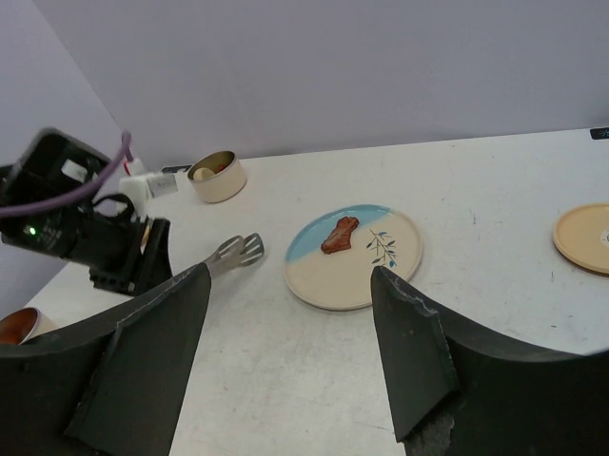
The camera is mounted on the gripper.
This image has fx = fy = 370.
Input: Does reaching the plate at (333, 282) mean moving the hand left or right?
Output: right
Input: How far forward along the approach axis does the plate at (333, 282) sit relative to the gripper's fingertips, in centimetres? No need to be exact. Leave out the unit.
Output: 20
